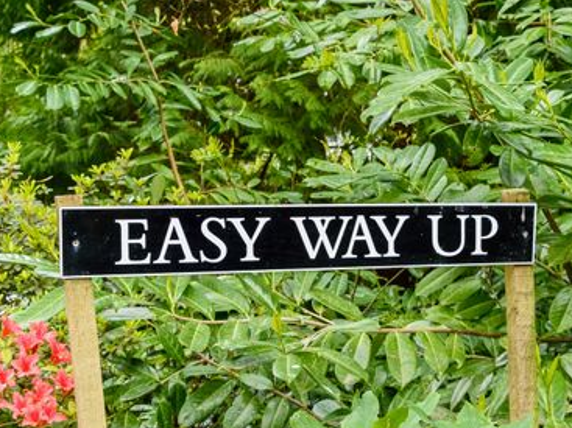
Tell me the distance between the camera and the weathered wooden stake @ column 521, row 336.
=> 7.4 ft.
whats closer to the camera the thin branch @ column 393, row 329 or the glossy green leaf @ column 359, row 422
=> The glossy green leaf.
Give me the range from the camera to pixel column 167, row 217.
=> 6.9 ft.
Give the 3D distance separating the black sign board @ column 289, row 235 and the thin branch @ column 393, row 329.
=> 1.0 ft.
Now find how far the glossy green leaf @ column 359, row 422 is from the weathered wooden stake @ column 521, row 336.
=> 1.3 ft.
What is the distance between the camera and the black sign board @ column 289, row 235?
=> 7.1 ft.
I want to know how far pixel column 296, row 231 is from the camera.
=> 7.1 ft.
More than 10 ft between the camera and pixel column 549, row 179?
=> No.
